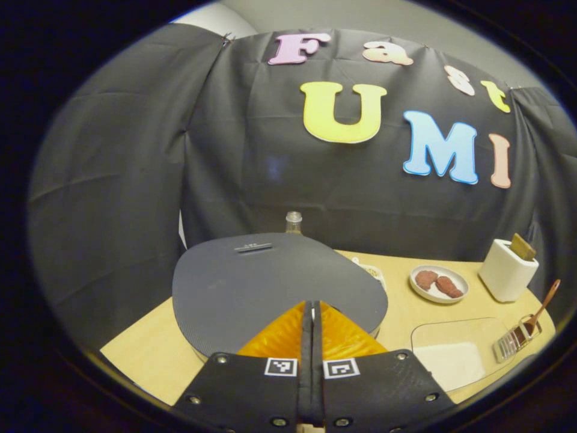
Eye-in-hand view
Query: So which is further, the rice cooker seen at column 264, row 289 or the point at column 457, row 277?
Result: the point at column 457, row 277
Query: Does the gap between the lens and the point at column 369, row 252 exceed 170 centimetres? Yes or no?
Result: no
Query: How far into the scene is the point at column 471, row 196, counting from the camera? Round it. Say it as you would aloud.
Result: fifty-three centimetres
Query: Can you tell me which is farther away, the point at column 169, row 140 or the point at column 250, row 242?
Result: the point at column 169, row 140
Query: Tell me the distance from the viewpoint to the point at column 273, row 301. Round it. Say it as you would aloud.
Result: seventeen centimetres
